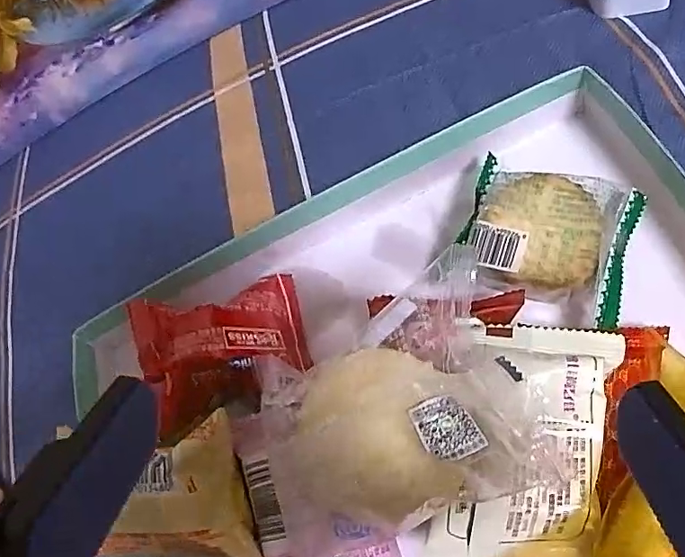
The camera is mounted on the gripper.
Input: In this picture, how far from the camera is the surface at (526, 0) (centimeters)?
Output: 28.7
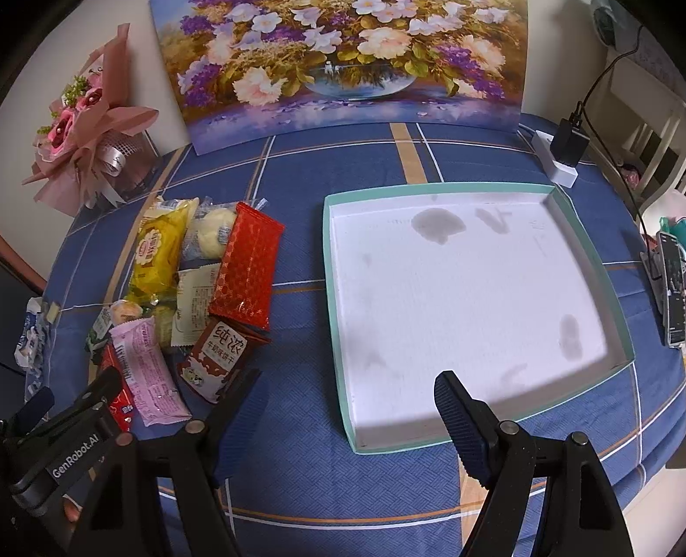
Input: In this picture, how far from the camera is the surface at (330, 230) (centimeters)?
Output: 25.4
